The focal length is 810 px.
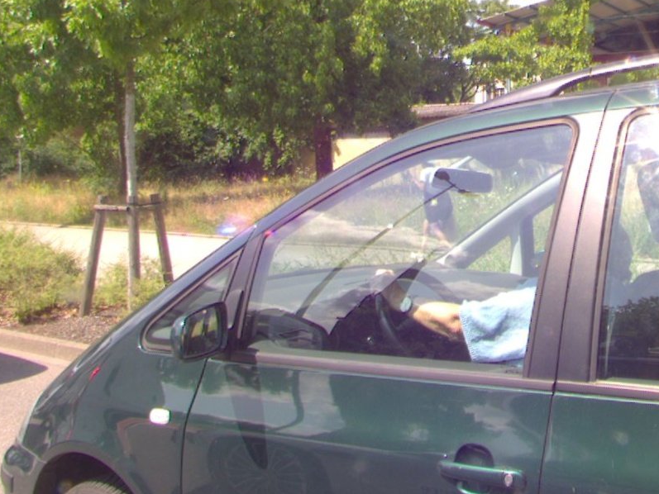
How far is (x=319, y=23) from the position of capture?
22.6m

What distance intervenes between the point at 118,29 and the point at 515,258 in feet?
17.1

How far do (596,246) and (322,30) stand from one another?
17.9 m

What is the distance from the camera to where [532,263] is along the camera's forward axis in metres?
3.44

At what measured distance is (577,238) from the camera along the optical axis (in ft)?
6.92

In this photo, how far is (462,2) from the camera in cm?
1703

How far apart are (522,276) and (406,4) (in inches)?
562

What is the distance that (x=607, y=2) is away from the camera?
1533 cm

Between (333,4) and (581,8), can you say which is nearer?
(581,8)

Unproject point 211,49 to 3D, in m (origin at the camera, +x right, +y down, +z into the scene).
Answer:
(-2.73, -4.52, 19.86)

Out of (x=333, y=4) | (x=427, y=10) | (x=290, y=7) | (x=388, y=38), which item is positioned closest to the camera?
(x=290, y=7)

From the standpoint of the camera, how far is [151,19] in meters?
8.10

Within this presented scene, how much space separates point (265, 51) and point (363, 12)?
248 cm

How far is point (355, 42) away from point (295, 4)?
12.3 meters

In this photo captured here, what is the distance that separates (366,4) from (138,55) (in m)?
10.1

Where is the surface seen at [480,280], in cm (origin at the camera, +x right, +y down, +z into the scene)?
(64, 14, 340)

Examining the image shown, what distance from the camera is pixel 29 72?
65.0ft

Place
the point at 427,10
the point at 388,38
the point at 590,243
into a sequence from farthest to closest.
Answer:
the point at 388,38
the point at 427,10
the point at 590,243

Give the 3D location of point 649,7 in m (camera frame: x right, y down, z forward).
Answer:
(18.91, -13.64, 44.89)

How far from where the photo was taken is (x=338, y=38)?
65.4 ft

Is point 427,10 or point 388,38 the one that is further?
point 388,38

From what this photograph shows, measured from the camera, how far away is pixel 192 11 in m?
8.40

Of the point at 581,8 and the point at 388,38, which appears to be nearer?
the point at 581,8
